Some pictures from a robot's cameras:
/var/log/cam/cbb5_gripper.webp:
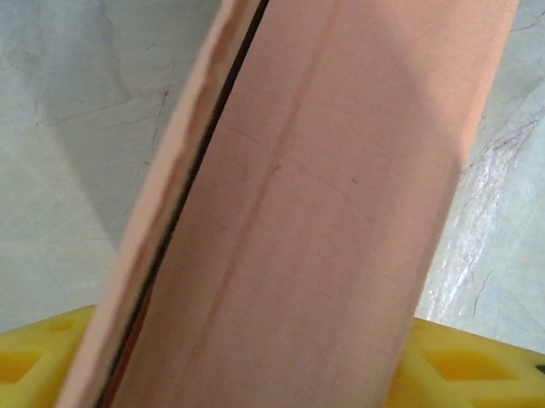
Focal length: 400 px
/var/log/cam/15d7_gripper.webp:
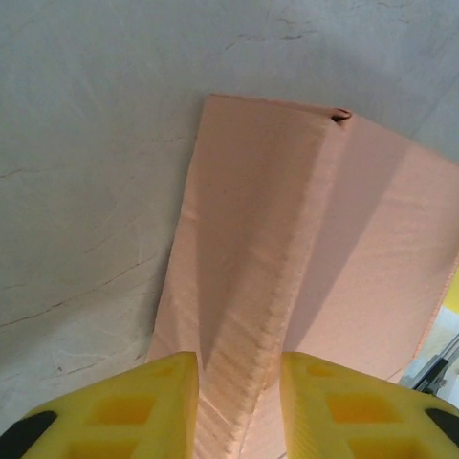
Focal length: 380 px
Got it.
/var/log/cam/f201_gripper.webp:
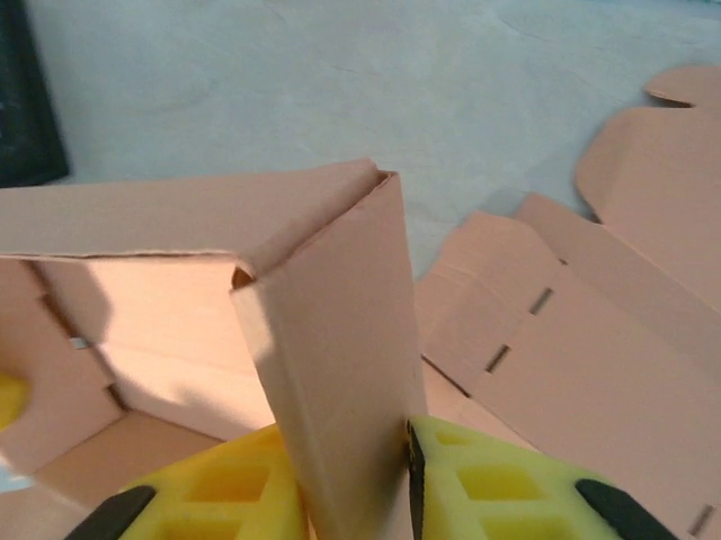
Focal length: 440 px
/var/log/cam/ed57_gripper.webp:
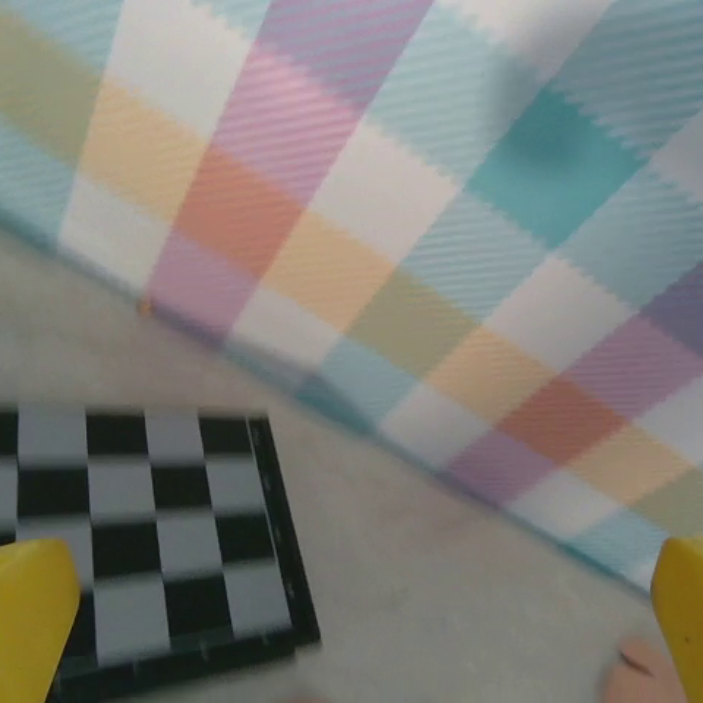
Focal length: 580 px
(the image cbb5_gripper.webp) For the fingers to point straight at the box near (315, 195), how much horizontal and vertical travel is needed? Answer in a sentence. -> Aiming the tool tip at the box near (315, 195) without moving forward requires 1.4 centimeters right and 4.0 centimeters up.
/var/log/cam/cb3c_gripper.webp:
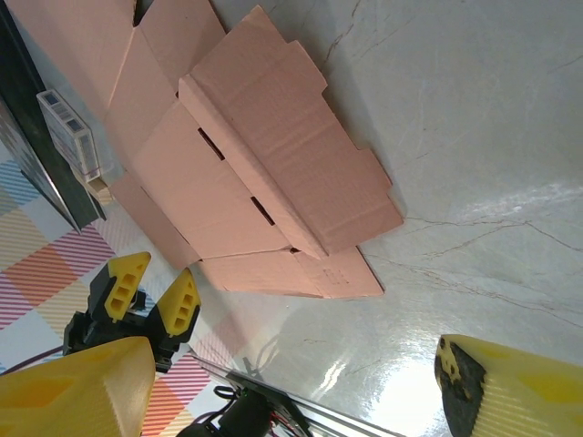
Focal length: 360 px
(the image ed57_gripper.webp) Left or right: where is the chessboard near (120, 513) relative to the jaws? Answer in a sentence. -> With the gripper as reference, the chessboard near (120, 513) sits to the left.
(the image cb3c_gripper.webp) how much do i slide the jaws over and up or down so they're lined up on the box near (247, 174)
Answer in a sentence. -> Getting the TCP in line with the box near (247, 174) takes 2.0 centimeters left and 1.9 centimeters up.
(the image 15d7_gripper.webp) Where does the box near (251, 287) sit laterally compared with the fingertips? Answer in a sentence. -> With respect to the gripper tips, the lateral displacement of the box near (251, 287) is 0.3 centimeters right.
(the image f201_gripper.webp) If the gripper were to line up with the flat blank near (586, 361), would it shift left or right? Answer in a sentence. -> To grasp the flat blank near (586, 361), the jaws have to slide right.
